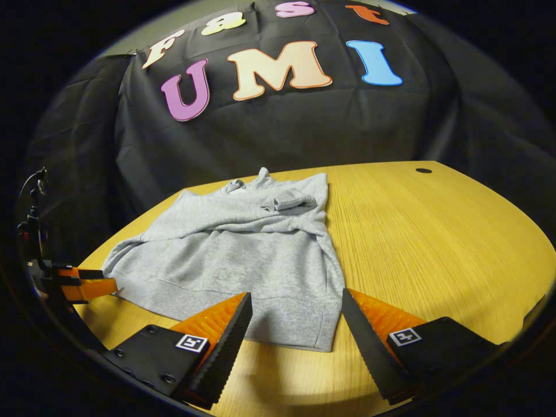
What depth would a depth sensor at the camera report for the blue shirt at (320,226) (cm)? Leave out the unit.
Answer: Not in view.
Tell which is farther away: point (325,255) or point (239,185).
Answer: point (239,185)
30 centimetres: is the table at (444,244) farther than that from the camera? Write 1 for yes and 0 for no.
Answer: 0
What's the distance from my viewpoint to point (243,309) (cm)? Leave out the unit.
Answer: 12
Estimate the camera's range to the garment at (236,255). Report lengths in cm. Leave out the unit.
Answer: 23
